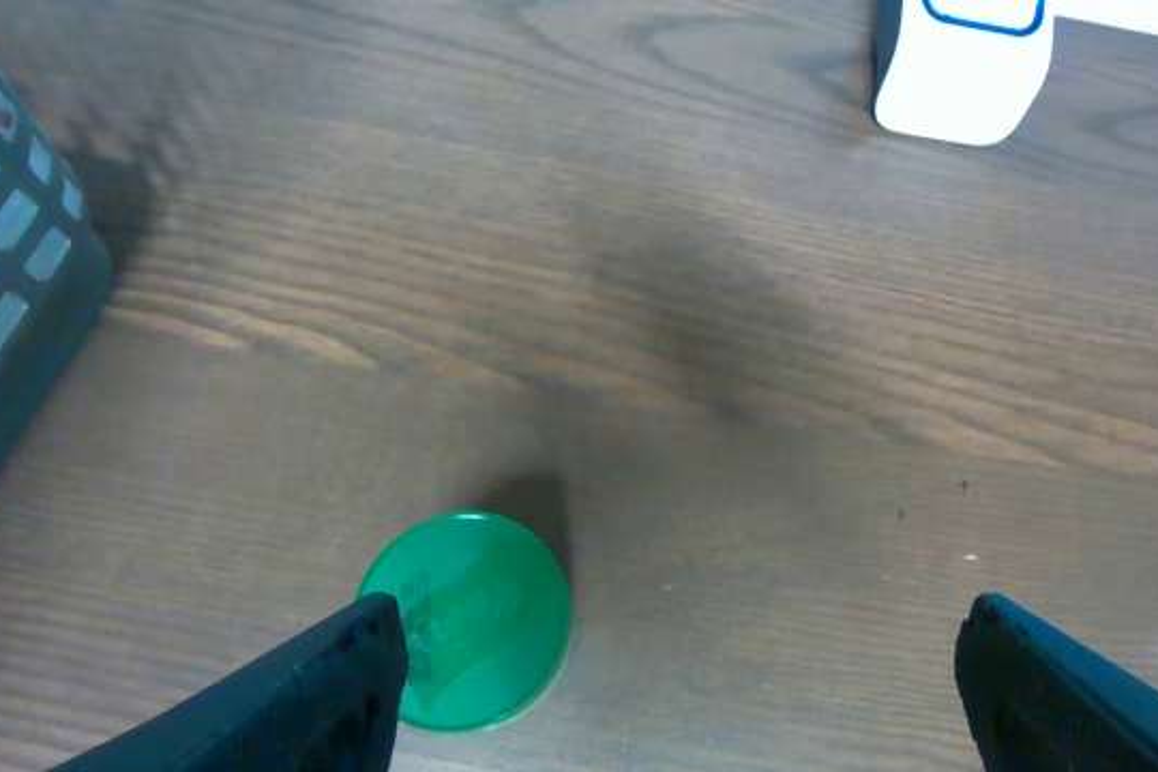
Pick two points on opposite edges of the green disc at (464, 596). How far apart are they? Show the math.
Physical size ≈ 6.3 cm
Opposite edges: (436, 518), (509, 720)
Size in the image = √((509 - 436)² + (720 - 518)²) = 215 px
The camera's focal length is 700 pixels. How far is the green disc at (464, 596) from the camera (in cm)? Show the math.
Depth = focal length · physical size / size in the image = 700 · 6.3 / 215 = 20.5 cm
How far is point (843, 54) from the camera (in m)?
0.450
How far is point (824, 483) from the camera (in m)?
0.331
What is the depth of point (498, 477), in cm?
31.1
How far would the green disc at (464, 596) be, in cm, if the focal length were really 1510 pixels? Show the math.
Depth = focal length · physical size / size in the image = 1510 · 6.3 / 215 = 44.2 cm
